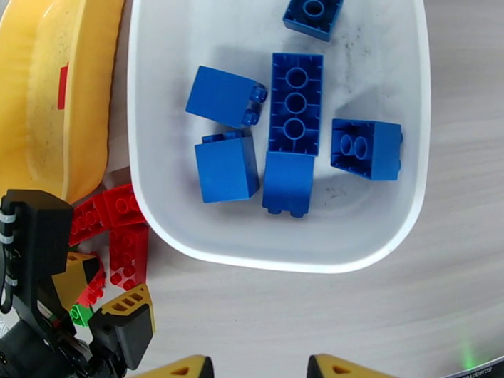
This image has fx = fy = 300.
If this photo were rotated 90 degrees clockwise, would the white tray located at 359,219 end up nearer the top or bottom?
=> bottom
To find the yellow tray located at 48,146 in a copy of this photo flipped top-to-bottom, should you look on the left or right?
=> left
